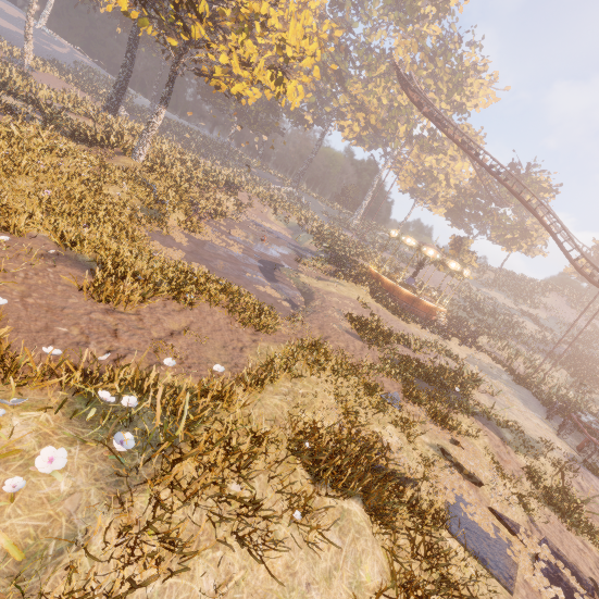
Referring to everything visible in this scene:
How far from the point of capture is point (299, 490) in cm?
484

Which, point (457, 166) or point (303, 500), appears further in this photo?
point (457, 166)

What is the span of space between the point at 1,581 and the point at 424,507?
668cm

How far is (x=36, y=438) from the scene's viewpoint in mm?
3867

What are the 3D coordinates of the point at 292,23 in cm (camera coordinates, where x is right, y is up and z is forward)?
(-27, 1334, 1739)

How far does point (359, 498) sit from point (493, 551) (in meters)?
3.29

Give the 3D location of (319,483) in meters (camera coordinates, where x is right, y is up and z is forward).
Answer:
(0.33, -3.04, 5.62)

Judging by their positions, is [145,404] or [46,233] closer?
[145,404]

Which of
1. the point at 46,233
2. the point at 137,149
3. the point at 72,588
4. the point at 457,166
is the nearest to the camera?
the point at 72,588

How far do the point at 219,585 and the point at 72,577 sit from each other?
1459mm

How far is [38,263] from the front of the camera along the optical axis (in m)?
7.63

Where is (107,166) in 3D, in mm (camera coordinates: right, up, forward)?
(-9904, 6820, 18629)

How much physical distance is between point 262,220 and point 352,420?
31.3 m

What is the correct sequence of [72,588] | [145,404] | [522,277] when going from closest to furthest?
[72,588] < [145,404] < [522,277]

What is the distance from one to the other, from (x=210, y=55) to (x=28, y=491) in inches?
828

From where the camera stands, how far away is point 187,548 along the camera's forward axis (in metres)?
3.73

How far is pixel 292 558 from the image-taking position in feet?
14.2

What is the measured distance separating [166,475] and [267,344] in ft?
18.5

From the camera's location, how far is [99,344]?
20.6ft

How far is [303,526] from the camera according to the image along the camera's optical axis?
482cm

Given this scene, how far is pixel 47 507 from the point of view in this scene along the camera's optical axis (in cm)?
334

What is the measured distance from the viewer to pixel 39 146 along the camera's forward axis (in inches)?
626

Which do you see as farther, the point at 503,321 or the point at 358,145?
the point at 358,145
